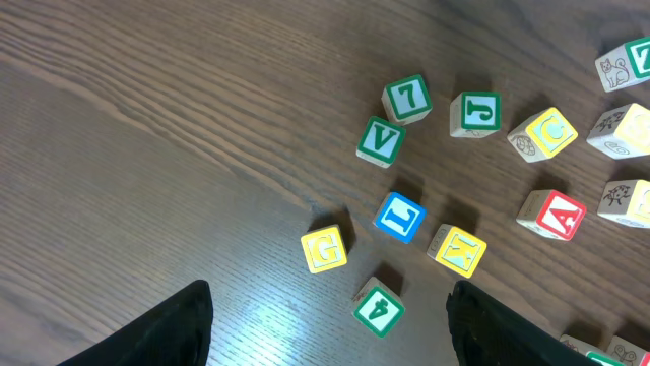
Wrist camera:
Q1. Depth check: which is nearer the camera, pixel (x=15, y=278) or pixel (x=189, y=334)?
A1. Pixel (x=189, y=334)

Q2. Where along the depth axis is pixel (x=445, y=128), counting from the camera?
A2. 285 mm

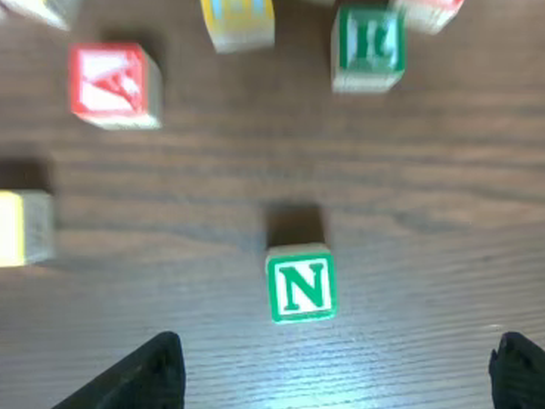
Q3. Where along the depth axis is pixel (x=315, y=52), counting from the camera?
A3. 239 mm

